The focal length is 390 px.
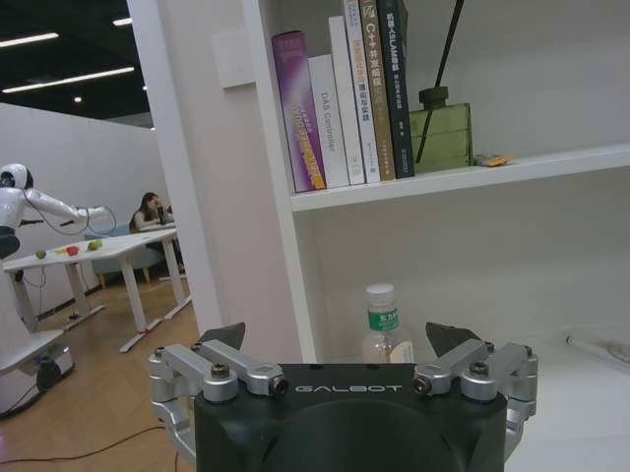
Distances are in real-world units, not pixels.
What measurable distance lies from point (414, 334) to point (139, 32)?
2.455ft

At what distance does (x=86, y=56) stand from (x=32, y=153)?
2447mm

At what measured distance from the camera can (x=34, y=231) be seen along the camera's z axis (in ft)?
12.234

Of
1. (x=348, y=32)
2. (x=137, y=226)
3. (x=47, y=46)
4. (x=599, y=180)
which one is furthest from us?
(x=47, y=46)

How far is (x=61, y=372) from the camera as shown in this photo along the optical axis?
2.546m

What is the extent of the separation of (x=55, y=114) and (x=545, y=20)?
15.972ft

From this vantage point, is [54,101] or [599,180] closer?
[599,180]

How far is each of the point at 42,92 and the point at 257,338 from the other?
6.528 m

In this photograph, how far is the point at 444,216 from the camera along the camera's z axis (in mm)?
703

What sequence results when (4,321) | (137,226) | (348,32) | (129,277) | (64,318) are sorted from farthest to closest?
(137,226) > (64,318) > (129,277) > (4,321) > (348,32)

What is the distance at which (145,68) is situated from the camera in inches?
26.94

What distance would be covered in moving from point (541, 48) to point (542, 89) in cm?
6.6

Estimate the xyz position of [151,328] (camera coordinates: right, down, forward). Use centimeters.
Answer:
(-136.4, 72.6, 317.8)

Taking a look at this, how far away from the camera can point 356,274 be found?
2.415 ft

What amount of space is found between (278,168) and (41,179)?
4.444 metres

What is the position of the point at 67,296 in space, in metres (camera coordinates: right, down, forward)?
(-2.738, 0.610, 4.219)

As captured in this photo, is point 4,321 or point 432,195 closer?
point 432,195

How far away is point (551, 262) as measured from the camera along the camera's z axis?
70.7cm

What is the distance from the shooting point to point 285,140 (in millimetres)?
514

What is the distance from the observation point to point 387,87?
49.1 cm

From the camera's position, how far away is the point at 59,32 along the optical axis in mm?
5075

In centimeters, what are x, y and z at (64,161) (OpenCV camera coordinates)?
(-276.8, -87.2, 421.5)

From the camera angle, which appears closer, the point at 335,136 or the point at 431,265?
the point at 335,136
